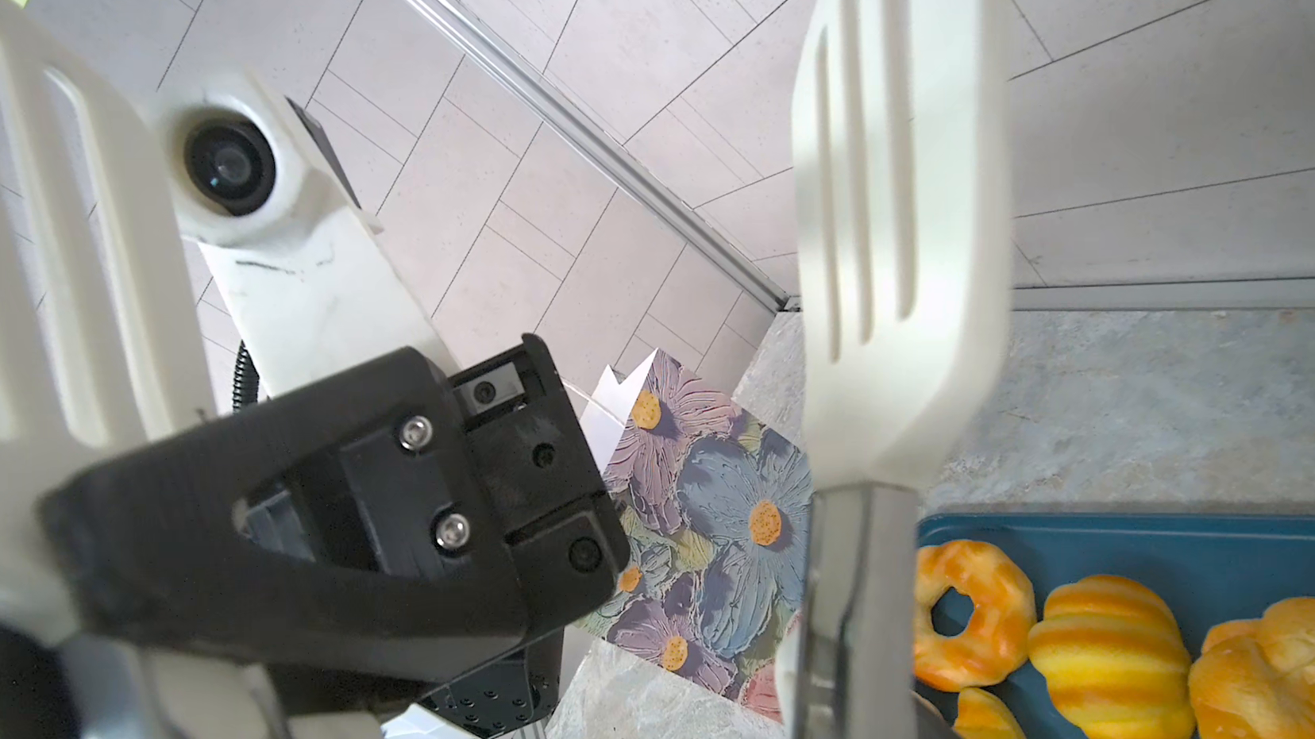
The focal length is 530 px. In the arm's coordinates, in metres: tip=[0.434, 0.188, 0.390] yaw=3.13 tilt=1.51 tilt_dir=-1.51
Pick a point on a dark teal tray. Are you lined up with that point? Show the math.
Dark teal tray: pixel (1221, 567)
Going straight down, the gripper lands at: (607, 727)
Offset right in the image ≈ 0.116 m
Offset up in the image ≈ 0.160 m
Image right, in the arm's axes = (cos(yaw), sin(yaw)) = (cos(3.13), sin(3.13)) = (-1.000, 0.012)
Image up, in the arm's axes = (-sin(yaw), cos(yaw)) = (-0.012, -1.000)
Move = offset right × image right + offset up × image up = 0.116 × (-1.000, 0.012) + 0.160 × (-0.012, -1.000) = (-0.118, -0.159) m
Goal = tip + move = (0.434, 0.188) + (-0.118, -0.159) = (0.316, 0.029) m
Distance to move = √((-0.118)² + (-0.159)²) = 0.198 m
Lined up (within 0.02 m)? 0.198 ≥ 0.02, so no
